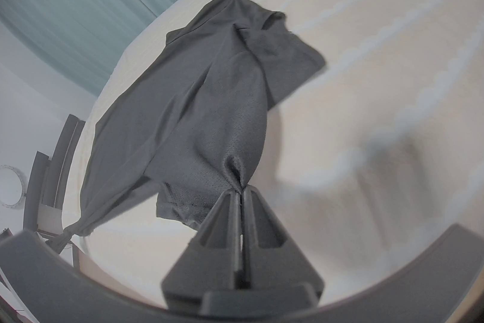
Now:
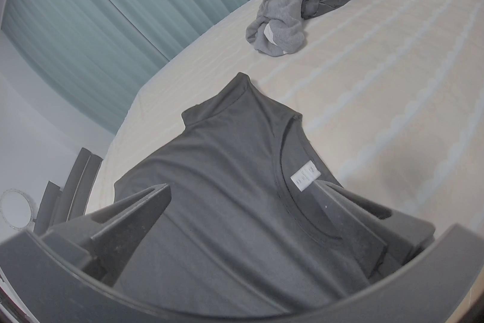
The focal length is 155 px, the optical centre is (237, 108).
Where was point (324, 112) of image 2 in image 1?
[319, 14]
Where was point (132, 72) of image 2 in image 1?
[120, 31]
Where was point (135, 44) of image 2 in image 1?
[123, 0]
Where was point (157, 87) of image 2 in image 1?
[145, 38]
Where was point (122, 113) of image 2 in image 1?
[109, 76]
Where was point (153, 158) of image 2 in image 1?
[133, 92]
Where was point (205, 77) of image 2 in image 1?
[194, 14]
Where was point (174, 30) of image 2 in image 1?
out of view
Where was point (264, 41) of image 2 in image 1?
out of view
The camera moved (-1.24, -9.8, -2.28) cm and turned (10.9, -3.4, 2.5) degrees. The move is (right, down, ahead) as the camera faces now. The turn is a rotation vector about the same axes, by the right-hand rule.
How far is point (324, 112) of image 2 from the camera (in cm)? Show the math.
In image 1: (319, 14)
Lens distortion: too large to triangulate
Estimated depth ≈ 20.4 cm
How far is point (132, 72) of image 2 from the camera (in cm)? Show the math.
In image 1: (120, 31)
Lens distortion: too large to triangulate
Estimated depth ≈ 154.8 cm
